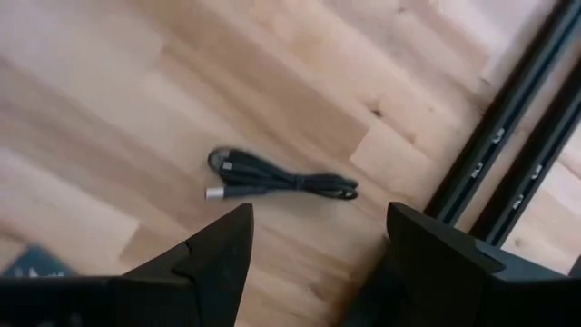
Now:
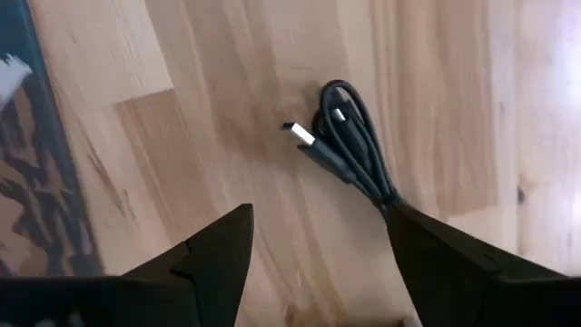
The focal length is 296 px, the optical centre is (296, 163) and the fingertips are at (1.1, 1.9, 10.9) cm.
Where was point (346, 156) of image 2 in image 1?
[249, 182]
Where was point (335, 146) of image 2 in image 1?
[239, 182]
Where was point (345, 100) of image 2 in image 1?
[227, 155]
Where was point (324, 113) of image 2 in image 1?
[219, 171]
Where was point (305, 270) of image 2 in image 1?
[298, 257]
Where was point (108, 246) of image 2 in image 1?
out of view
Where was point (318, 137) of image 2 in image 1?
[226, 185]
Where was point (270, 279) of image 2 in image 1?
[282, 279]
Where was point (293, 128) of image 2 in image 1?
[207, 193]
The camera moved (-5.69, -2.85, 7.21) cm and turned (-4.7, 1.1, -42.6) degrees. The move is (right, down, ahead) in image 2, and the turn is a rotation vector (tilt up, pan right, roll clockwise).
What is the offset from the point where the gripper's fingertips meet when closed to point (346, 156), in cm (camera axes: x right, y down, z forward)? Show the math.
In image 1: (249, 182)
Lens distortion: small
Without the rotation = (249, 182) rotated by (4.7, -1.1, 42.6) degrees = (252, 121)
Shift in x = 252 - 346 = -94 px
Pixels from centre = 252 - 296 = -44 px
Depth = (focal length * move right - pixels from centre * move ahead) / shift = (296 * (-5.69) - (-44) * 7.21) / (-94) = (-1684.24 - (-317.24)) / (-94) = -1367 / (-94) = 14.5 cm
Right of the camera = (x - centre x) * depth / focal length = (346 - 296) * 14.5 / 296 = 2.4 cm
Down from the camera = (y - centre y) * depth / focal length = (156 - 163) * 14.5 / 296 = -0.3 cm
From the fingertips = (right, down, depth) - fingertips = (2.4, -0.3, 14.5) - (1.1, 1.9, 10.9) = (1.3, -2.2, 3.6) cm
If I closed now, would that point be between the fingertips? no
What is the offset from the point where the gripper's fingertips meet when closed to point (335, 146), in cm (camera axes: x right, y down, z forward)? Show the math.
In image 1: (239, 182)
Lens distortion: small
Without the rotation = (239, 182) rotated by (4.7, -1.1, 42.6) degrees = (244, 114)
Shift in x = 244 - 335 = -91 px
Pixels from centre = 244 - 296 = -52 px
Depth = (focal length * move right - pixels from centre * move ahead) / shift = (296 * (-5.69) - (-52) * 7.21) / (-91) = (-1684.24 - (-374.92)) / (-91) = -1309.32 / (-91) = 14.4 cm
Right of the camera = (x - centre x) * depth / focal length = (335 - 296) * 14.4 / 296 = 1.9 cm
Down from the camera = (y - centre y) * depth / focal length = (146 - 163) * 14.4 / 296 = -0.8 cm
From the fingertips = (right, down, depth) - fingertips = (1.9, -0.8, 14.4) - (1.1, 1.9, 10.9) = (0.8, -2.7, 3.5) cm
If I closed now, would that point be between the fingertips? no
